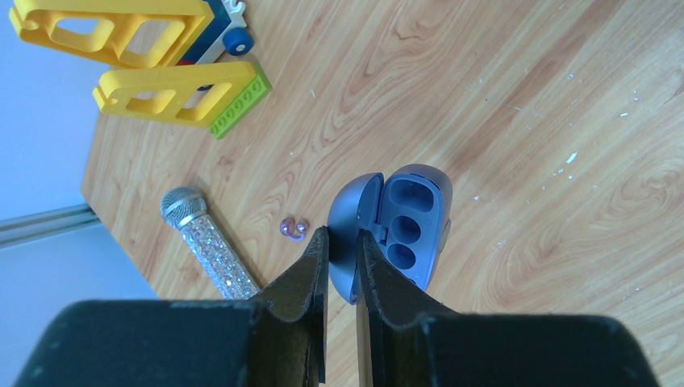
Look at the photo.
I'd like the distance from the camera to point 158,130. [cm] It's about 45.4 cm away.
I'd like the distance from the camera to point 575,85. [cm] It's about 22.9 cm away.
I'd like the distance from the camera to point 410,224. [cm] It's about 15.4 cm away.
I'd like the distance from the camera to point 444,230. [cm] It's about 16.3 cm away.
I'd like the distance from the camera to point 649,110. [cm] It's about 21.3 cm away.
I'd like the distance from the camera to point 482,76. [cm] It's about 25.5 cm away.
